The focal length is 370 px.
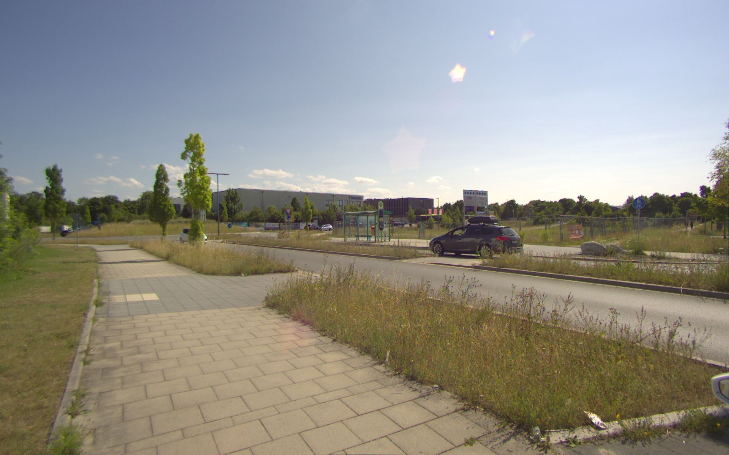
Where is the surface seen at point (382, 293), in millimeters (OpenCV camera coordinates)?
(314, 1248, 7684)

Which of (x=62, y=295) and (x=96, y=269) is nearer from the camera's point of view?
(x=62, y=295)

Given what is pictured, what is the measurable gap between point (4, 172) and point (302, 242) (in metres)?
15.8

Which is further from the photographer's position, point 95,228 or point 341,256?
point 95,228

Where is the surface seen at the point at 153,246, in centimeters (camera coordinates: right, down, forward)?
(-1274, 95, 2223)

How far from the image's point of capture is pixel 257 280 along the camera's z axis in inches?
414

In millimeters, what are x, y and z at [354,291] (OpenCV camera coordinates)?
(-255, 1197, 7616)

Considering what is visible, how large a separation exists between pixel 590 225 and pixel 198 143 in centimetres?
2882

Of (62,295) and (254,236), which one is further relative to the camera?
(254,236)

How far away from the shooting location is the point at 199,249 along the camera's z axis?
16.4 meters

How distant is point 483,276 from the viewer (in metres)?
10.4

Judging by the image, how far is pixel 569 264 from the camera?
10.7m

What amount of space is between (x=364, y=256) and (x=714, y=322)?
12.1 meters

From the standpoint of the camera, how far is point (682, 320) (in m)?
5.92

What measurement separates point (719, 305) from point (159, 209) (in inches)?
1181

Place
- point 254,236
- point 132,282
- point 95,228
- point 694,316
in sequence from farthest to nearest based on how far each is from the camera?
point 95,228, point 254,236, point 132,282, point 694,316

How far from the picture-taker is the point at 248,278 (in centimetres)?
1104

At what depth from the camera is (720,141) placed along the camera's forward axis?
19.5m

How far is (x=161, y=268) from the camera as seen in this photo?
13113mm

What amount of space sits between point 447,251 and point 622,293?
1148 cm

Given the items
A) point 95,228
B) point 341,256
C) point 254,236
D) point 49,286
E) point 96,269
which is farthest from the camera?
point 95,228

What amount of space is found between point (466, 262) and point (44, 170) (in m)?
44.2

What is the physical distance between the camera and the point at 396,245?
1728 centimetres
